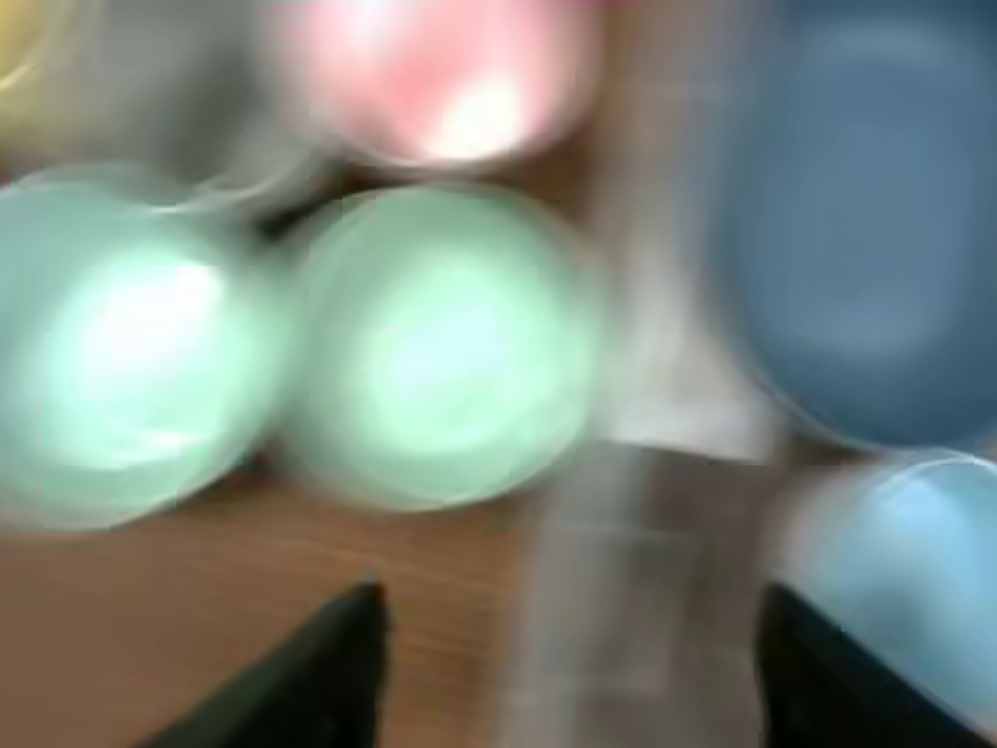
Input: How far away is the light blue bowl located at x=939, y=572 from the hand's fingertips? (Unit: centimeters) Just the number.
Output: 30.5
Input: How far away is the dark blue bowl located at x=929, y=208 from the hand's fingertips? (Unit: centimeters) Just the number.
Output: 30.0
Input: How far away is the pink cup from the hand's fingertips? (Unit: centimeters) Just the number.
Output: 19.5
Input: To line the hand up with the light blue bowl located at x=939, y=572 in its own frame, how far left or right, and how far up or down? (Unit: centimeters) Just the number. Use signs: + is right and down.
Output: [18.0, 16.2]
